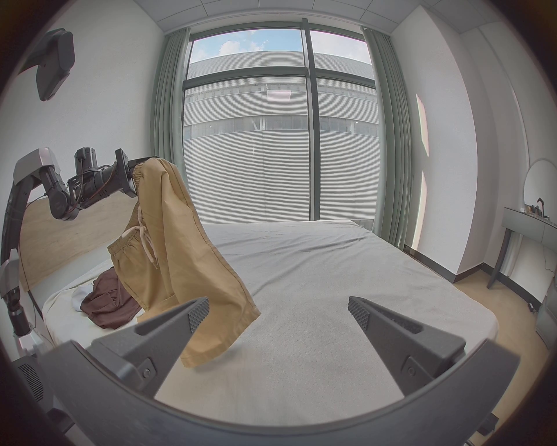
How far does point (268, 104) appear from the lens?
1.33 m

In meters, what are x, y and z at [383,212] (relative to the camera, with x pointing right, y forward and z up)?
(1.121, 1.405, 0.119)

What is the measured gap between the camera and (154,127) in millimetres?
1095

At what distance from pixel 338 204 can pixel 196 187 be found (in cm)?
153.7

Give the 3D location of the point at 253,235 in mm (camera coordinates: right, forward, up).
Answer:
(-191, 1117, -95)

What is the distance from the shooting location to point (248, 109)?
1331 millimetres

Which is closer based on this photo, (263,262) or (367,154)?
(263,262)

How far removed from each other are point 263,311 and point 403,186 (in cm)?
177.3

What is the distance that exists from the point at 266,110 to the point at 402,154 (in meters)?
1.51

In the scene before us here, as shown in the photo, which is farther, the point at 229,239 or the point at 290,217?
the point at 290,217

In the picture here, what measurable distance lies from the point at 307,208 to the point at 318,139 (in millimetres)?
720

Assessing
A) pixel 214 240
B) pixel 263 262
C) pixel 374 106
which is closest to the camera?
pixel 263 262

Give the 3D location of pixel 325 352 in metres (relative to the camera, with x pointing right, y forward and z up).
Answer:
(0.113, 0.285, -0.311)

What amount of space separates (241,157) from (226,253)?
1.06 metres

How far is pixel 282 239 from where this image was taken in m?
1.02

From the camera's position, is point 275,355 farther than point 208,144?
No

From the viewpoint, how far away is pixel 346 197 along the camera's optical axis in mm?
1483

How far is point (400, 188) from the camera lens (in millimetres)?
1311

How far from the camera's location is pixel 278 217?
1619mm

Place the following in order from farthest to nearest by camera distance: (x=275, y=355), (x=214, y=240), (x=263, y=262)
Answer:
1. (x=214, y=240)
2. (x=263, y=262)
3. (x=275, y=355)

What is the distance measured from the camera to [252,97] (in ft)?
4.26

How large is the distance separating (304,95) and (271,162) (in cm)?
85.4

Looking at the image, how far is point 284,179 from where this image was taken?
153.2 centimetres
